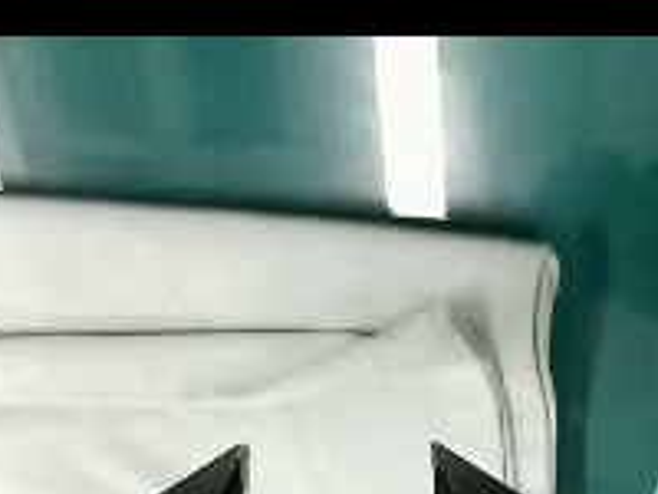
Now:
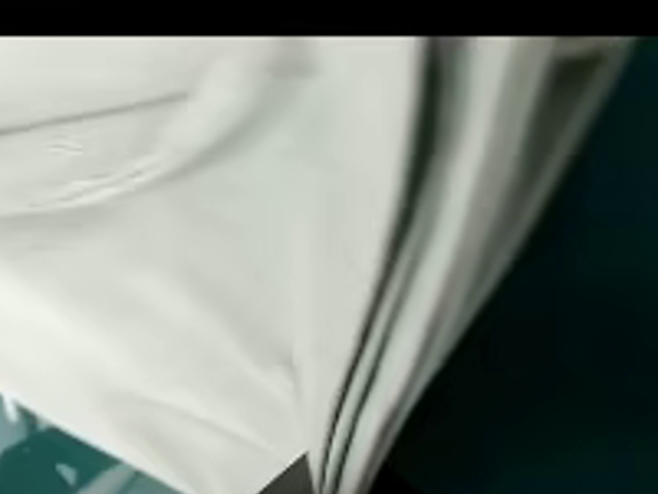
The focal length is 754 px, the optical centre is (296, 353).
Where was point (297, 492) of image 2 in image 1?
on the gripper
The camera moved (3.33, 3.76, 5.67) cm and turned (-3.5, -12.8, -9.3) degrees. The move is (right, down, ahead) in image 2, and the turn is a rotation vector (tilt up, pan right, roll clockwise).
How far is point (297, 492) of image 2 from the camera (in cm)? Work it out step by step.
Match in image 1: it moves with the camera, so can't triangulate
Estimated depth ≈ 13.9 cm
